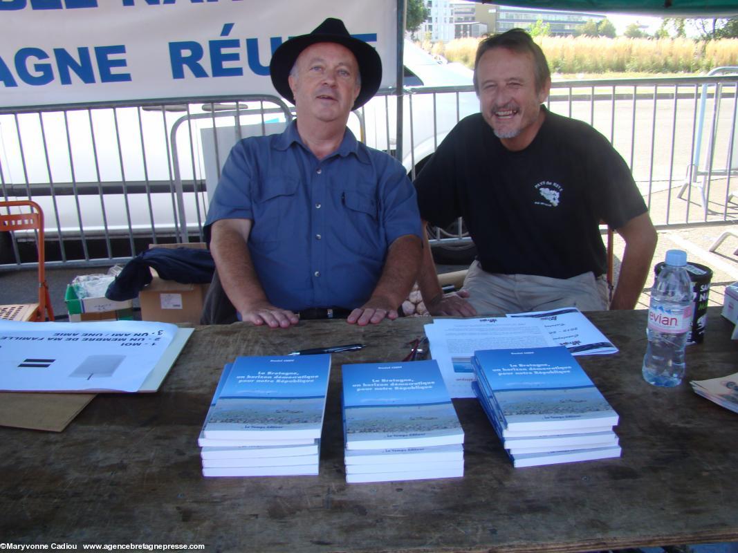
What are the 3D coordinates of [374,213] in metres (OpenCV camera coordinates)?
(0.02, -0.26, 2.50)

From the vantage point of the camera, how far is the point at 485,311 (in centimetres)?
269

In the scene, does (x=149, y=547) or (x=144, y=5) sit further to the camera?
(x=144, y=5)

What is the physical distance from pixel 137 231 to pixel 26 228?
144 centimetres

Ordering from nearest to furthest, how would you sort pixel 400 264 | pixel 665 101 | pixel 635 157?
pixel 400 264 < pixel 635 157 < pixel 665 101

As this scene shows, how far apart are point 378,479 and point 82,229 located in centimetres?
405

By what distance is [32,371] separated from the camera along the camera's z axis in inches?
57.2

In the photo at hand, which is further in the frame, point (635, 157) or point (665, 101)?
point (665, 101)

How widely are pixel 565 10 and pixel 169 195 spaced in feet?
9.93

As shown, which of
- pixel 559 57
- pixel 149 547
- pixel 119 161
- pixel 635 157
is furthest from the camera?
pixel 559 57

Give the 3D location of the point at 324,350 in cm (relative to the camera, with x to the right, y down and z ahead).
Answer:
(-12, 20, 161)

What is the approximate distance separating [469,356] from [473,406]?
22cm

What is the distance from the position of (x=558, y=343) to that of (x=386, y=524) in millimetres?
820

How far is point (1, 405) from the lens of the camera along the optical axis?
133cm

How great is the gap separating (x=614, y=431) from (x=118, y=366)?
3.80ft

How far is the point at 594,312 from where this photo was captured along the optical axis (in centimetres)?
185

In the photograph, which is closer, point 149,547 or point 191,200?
point 149,547

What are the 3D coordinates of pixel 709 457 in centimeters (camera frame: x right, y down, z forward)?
(64, 34, 113)

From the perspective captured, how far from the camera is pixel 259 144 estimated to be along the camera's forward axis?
2.53m

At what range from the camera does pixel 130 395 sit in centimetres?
139

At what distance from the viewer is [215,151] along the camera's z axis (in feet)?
13.6

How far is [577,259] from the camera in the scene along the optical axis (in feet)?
8.46

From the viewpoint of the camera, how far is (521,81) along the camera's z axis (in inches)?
96.8
